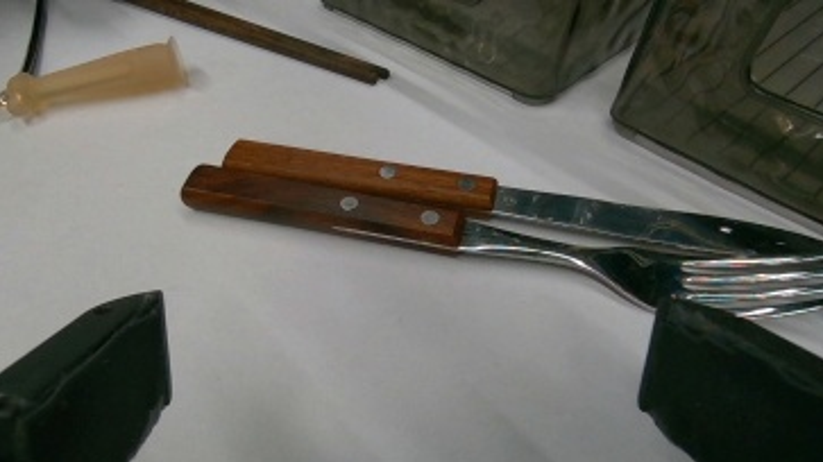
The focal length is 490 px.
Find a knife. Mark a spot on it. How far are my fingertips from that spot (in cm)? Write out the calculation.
Where the fingertips would meet: at (391, 310), depth ≈ 11.2 cm
Knife: at (694, 232), depth ≈ 14.7 cm
Forward = object depth - fingertip depth = 14.7 - 11.2 = 3.5 cm
Right of the fingertips ≈ 9.4 cm
Down from the fingertips ≈ -2.1 cm
Total distance = √(forward² + right² + down²) = √(3.5² + 9.4² + (-2.1)²) = 10.2 cm
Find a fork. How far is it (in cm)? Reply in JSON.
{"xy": [751, 286], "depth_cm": 13.4}
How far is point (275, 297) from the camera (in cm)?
15.1
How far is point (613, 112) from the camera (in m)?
0.183
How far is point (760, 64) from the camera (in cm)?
14.1
